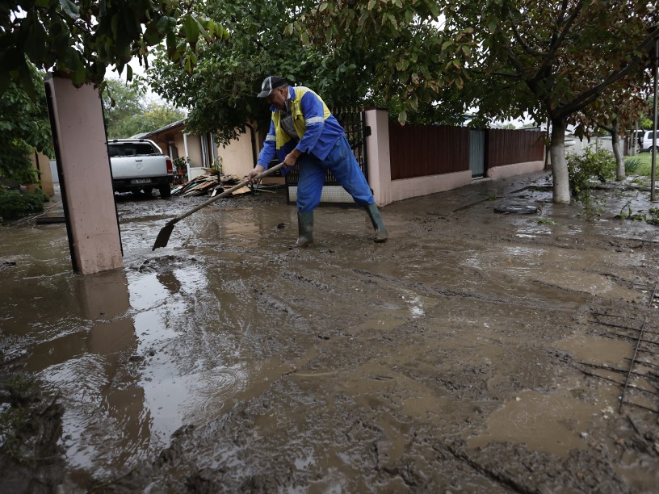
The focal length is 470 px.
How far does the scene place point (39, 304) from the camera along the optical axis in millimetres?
3776

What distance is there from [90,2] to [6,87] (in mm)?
1036

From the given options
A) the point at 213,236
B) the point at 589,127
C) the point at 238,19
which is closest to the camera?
the point at 213,236

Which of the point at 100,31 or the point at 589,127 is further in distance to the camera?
the point at 589,127

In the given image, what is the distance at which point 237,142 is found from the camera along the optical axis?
1658 cm

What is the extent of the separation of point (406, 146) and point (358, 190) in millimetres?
4601

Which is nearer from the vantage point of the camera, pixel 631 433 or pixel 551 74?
pixel 631 433

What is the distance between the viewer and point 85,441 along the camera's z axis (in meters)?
1.99

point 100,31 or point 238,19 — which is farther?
point 238,19

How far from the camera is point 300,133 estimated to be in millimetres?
5111

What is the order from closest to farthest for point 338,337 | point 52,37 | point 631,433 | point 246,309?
point 631,433 < point 52,37 < point 338,337 < point 246,309

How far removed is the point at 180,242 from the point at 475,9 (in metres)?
4.71

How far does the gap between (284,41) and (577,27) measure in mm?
5515

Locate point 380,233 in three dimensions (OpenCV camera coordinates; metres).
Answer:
(0.61, -0.16, 5.52)

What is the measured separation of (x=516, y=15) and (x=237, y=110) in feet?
25.3

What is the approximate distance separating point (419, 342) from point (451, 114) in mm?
9774

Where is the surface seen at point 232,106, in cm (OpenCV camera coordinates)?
(-215, -312, 1042)

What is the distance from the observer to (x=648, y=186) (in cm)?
980

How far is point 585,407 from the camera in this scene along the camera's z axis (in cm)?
199

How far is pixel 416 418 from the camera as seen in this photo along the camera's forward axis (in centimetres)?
199

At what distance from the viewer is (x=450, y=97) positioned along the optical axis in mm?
9303

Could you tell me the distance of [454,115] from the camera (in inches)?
466

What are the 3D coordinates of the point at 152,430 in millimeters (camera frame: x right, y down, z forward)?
(-767, 796, 2047)
